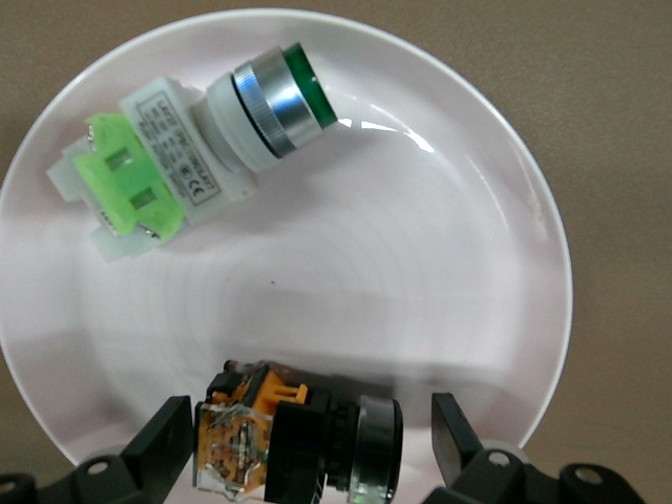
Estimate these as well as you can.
to get centred horizontally in the frame, the green switch at (194, 147) needs to go right.
Moving the orange switch at (299, 437) over to the green switch at (194, 147) requires a horizontal shift in the frame to the left.
